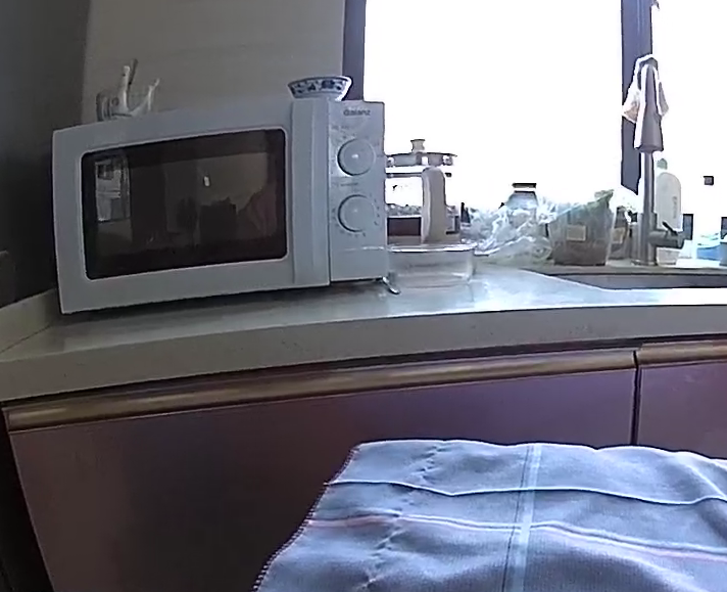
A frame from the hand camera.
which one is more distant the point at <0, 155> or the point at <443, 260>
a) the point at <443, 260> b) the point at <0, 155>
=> a
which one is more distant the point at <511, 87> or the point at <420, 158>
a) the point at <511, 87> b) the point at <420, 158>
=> a
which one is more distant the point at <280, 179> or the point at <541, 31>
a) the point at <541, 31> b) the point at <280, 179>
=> a
